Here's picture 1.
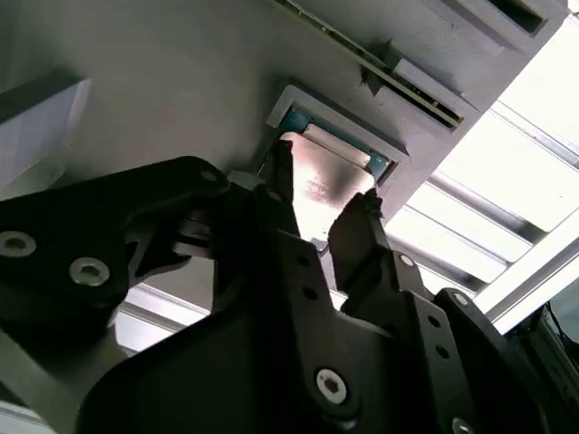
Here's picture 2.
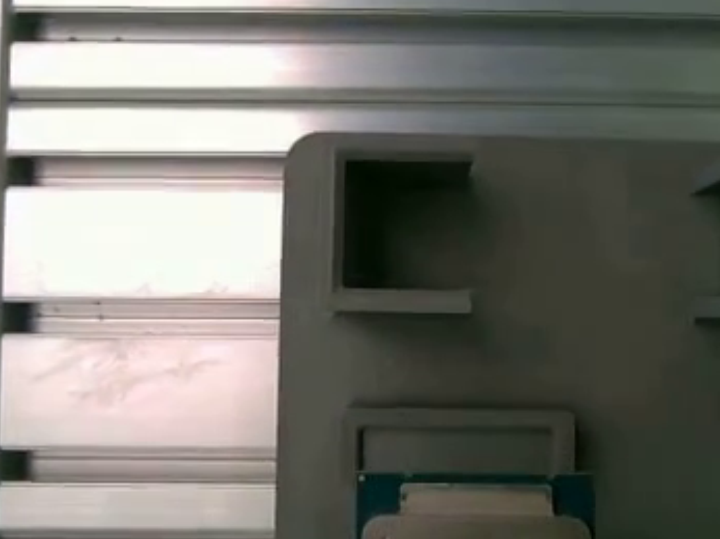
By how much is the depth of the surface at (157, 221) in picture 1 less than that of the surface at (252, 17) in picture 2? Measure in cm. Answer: 13.6
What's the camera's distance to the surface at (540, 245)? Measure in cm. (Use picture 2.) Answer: 21.5
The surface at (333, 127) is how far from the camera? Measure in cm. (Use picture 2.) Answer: 22.8
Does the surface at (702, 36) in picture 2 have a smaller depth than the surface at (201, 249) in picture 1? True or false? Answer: false
